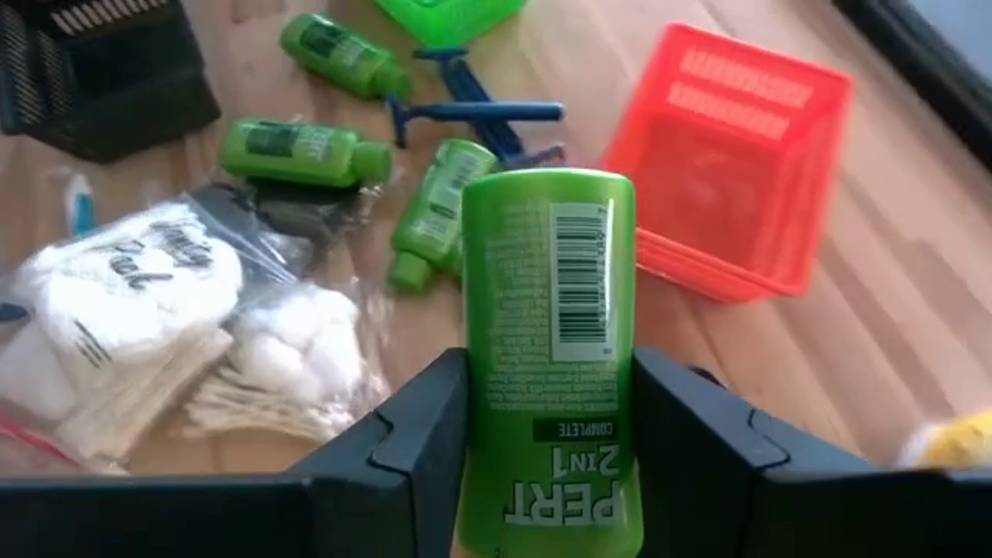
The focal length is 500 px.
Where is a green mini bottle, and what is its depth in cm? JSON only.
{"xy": [304, 154], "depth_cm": 28.8}
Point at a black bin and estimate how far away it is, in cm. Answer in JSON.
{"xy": [90, 76], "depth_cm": 35.4}
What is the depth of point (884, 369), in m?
0.274
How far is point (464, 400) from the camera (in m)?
0.089
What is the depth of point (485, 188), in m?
0.099
